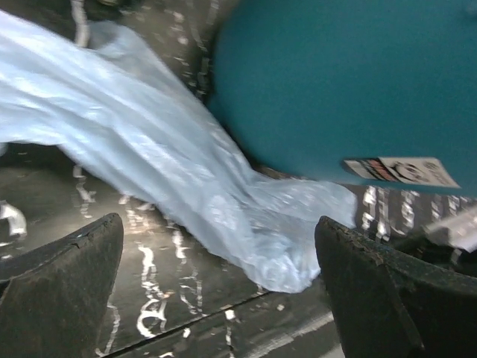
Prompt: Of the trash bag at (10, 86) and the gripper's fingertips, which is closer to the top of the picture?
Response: the trash bag at (10, 86)

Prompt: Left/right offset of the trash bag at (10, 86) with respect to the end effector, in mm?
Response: left 117

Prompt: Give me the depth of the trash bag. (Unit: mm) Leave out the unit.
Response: 180

